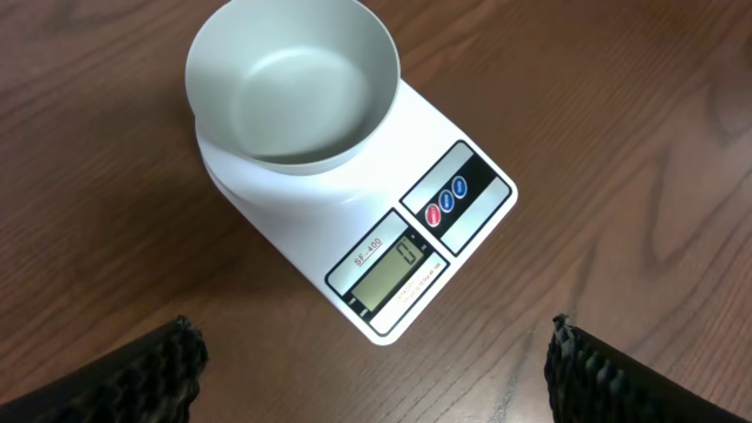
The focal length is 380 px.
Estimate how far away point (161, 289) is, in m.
0.26
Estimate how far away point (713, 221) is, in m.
0.30
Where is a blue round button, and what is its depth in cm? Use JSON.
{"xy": [458, 182], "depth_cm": 27.3}
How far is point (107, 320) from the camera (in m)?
0.25
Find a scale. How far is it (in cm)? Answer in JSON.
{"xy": [380, 223], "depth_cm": 25.8}
